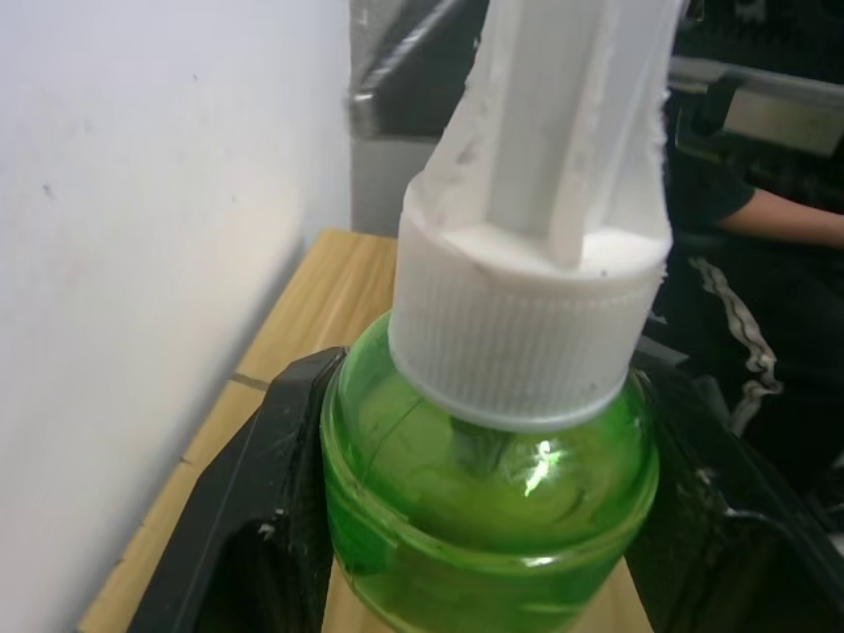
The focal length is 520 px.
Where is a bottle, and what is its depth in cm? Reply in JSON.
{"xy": [491, 451], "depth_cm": 5.8}
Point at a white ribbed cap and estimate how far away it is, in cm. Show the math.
Position in the image: (534, 236)
Edges: (406, 196), (667, 223)
Apparent size = sqrt((667 - 406)^2 + (223 - 196)^2) = 262 px
Physical size ≈ 2.9 cm
Depth = focal length * physical size / apparent size = 520 * 2.9 / 262 = 5.8 cm
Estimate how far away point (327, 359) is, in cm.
7.8
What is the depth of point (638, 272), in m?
0.06
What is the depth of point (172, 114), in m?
0.28
